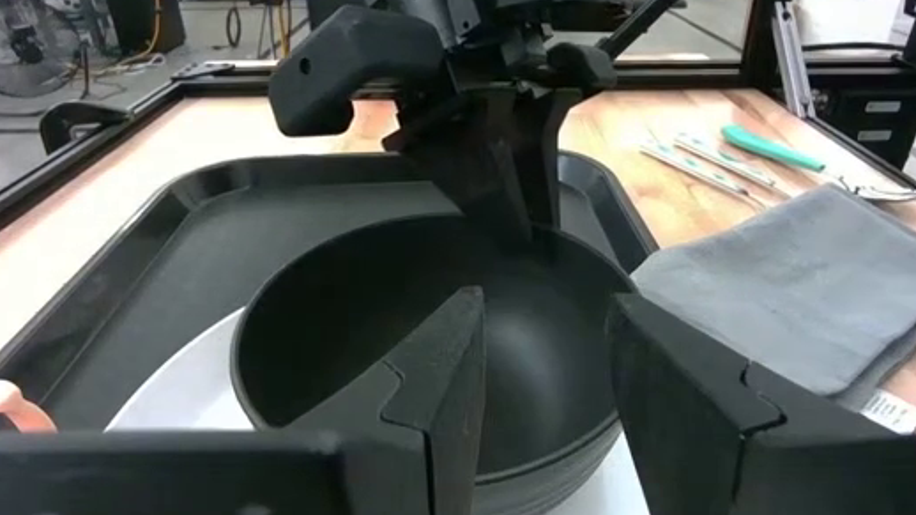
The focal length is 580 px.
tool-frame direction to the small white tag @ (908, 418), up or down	Down.
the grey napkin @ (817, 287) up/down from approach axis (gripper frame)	102 millimetres down.
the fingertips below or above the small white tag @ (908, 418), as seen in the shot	Above.
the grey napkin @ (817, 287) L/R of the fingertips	Right.
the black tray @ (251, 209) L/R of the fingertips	Left.
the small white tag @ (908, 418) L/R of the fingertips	Right.
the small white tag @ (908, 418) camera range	272 millimetres.
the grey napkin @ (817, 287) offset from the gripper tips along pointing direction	206 millimetres.
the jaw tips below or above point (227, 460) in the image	Above.
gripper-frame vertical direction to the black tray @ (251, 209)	Down.
